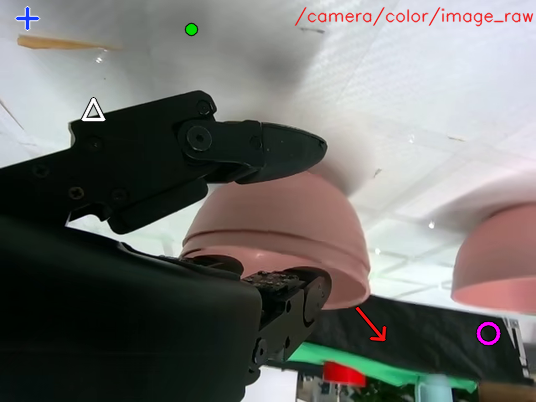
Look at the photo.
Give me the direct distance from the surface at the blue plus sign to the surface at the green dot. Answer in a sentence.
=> I'd say 2.8 in.
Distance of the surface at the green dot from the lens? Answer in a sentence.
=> The surface at the green dot sits about 5.3 in away.
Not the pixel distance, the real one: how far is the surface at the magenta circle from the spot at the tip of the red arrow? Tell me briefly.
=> Close to 9.7 in.
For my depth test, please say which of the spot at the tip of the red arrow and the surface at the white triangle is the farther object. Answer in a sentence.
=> The spot at the tip of the red arrow is further away.
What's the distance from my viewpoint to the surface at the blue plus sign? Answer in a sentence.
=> The depth is 5.4 in.
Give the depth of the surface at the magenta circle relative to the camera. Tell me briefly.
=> 28.9 in.
